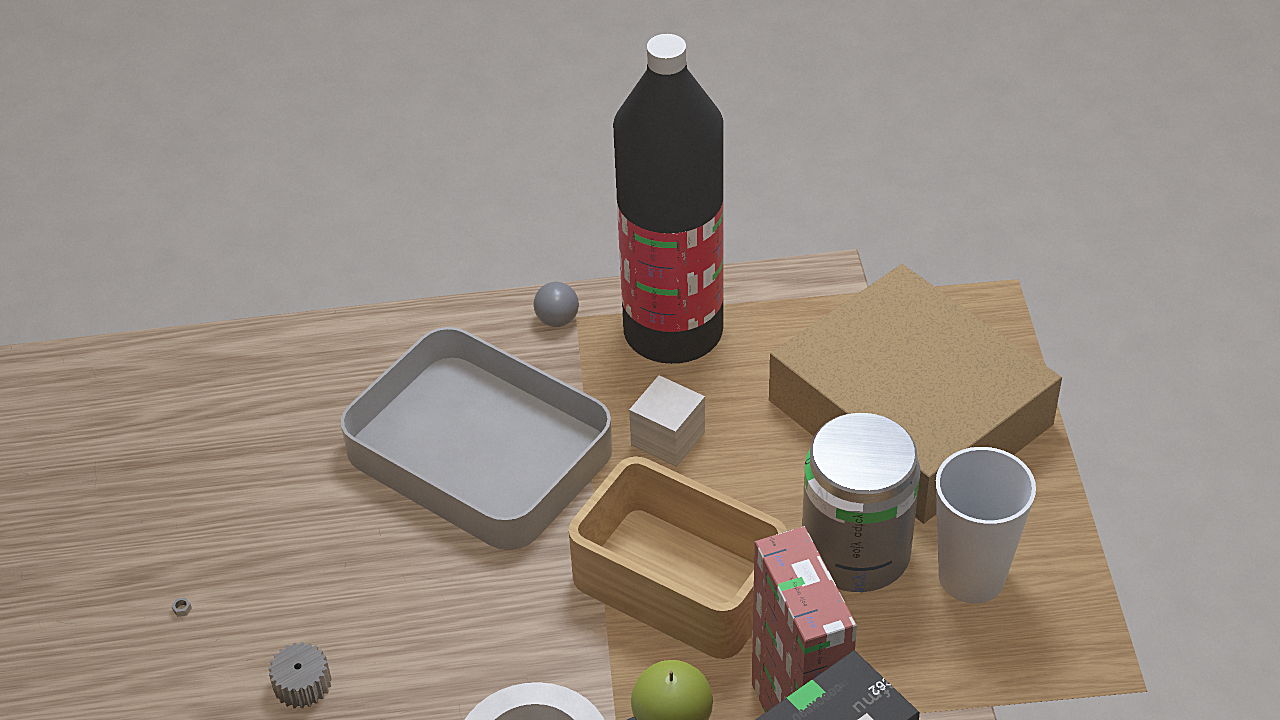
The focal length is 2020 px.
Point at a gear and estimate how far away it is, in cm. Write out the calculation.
Pixel: (300, 675)
Edge pixels: (292, 645), (307, 705)
Size in pixels = √((307 - 292)² + (705 - 645)²) = 62 px
Real size ≈ 4.7 cm
Depth = focal length × real size / size in pixels = 2020 × 4.7 / 62 = 153.1 cm
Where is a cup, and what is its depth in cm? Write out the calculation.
Pixel: (977, 542)
Edge pixels: (986, 447), (986, 601)
Size in pixels = 601 - 447 = 154 px
Real size ≈ 12.3 cm
Depth = focal length × real size / size in pixels = 2020 × 12.3 / 154 = 161.3 cm
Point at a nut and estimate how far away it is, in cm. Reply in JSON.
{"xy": [179, 603], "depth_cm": 158.3}
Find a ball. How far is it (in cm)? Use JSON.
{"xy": [556, 304], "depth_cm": 175.2}
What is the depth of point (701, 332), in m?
1.729
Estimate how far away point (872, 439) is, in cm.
151.9
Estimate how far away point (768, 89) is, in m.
3.111
